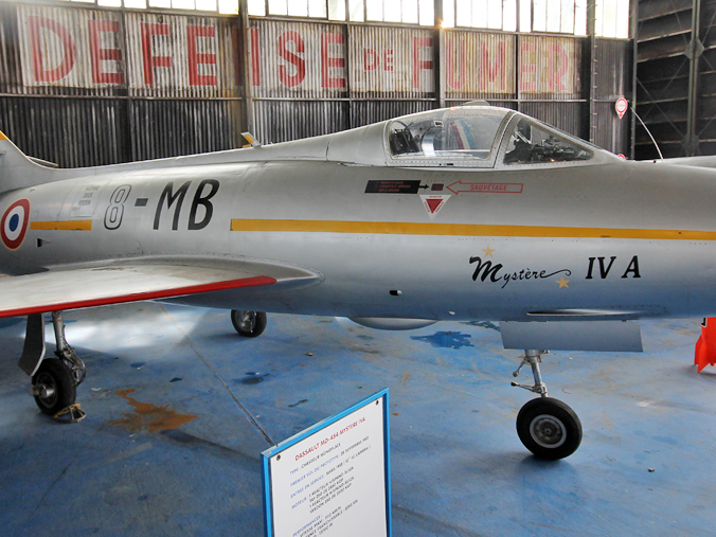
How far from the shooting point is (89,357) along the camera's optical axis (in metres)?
7.59

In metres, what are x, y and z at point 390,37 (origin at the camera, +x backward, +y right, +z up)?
(-16.44, 0.96, 7.08)

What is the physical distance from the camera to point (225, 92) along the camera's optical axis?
14538mm

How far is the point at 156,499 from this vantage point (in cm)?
411

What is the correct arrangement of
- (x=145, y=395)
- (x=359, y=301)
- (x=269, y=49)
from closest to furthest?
(x=359, y=301) < (x=145, y=395) < (x=269, y=49)

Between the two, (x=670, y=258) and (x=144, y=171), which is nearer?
(x=670, y=258)

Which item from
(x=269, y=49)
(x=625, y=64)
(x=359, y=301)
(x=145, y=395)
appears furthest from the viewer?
(x=625, y=64)

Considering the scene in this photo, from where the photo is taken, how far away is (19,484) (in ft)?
14.2

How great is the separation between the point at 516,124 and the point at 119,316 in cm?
843

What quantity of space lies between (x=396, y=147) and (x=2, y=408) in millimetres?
5165

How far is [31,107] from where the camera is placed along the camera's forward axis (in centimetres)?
1244

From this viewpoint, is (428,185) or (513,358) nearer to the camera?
(428,185)

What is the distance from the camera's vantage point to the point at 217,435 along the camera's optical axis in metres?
5.15

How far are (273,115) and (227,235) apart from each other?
11.0 m

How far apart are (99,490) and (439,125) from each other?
410 cm

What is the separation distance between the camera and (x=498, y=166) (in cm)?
433

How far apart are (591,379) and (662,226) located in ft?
11.0

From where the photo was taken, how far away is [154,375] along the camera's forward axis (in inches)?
268

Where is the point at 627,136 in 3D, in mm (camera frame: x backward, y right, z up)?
(-21445, 10320, 5127)

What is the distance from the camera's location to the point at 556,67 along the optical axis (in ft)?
64.0

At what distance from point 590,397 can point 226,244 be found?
420 centimetres

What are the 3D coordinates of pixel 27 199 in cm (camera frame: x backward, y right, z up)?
(-665, -427, 89)

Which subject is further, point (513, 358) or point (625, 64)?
point (625, 64)
